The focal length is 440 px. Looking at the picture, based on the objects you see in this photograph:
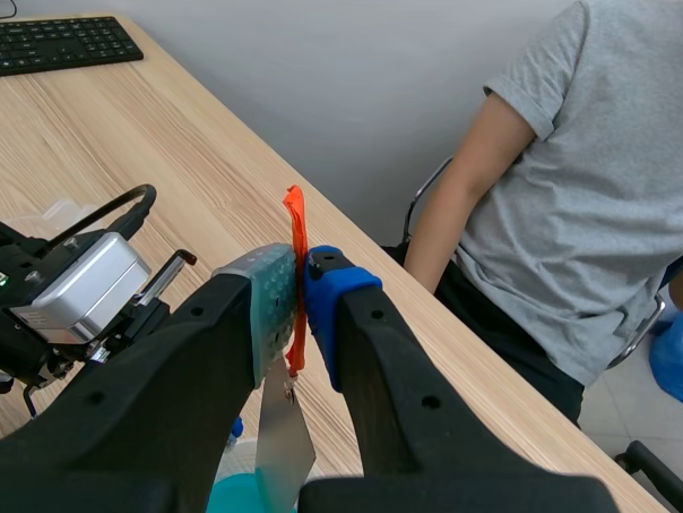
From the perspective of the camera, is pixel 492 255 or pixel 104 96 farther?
pixel 492 255

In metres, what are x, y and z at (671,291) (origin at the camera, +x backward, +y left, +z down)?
(-0.853, -0.644, 0.069)

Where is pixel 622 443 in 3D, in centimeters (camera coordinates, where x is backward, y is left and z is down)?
(-141.4, -90.8, 60.3)

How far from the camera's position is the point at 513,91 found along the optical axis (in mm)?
702

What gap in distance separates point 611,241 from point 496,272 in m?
0.18

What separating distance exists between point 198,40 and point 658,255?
88.8 cm

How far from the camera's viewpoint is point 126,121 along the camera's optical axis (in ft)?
2.03

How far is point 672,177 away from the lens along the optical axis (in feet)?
2.10

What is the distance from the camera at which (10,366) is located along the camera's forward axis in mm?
228

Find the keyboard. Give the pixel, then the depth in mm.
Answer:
(42, 42), 662 mm

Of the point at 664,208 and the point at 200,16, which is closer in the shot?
the point at 664,208

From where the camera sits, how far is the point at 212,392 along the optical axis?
8.8 cm

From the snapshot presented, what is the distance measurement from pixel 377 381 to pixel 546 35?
2.595 ft

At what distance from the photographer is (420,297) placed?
55.1 centimetres

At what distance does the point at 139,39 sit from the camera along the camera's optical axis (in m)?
0.77

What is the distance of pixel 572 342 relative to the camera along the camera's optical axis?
73.6cm

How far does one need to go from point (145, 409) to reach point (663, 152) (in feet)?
2.56

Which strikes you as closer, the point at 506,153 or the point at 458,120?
the point at 506,153
